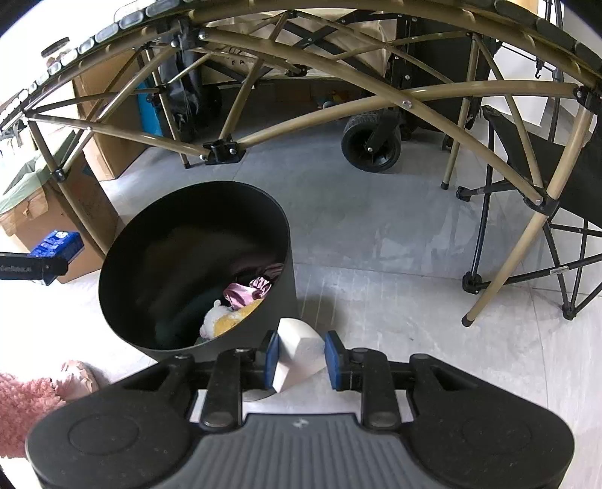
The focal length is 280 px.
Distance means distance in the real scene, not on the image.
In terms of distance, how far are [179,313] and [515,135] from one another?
726 millimetres

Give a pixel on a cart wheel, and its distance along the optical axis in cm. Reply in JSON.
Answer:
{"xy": [371, 143], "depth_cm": 66.9}

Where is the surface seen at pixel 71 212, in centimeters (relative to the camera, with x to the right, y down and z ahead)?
(-53.6, -13.7, 47.3)

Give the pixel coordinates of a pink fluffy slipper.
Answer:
(30, 388)

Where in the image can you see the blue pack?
[57, 246]

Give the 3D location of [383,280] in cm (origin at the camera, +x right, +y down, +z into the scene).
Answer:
(16.2, 1.7, 54.8)

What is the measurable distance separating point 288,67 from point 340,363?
0.645 m

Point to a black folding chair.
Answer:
(580, 182)

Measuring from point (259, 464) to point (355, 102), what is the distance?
0.278 metres

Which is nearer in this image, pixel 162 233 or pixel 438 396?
pixel 438 396

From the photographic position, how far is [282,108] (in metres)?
1.082

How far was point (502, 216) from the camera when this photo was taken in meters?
0.638

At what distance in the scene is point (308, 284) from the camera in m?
0.555

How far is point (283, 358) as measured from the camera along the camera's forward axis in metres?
0.136

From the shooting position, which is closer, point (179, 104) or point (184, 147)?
point (184, 147)

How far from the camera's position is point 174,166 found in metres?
0.872

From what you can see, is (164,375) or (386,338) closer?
(164,375)

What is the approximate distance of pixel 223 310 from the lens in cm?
42.5

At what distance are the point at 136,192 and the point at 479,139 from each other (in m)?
1.318

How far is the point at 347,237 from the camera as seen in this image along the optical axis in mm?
617

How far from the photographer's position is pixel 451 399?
0.058 meters
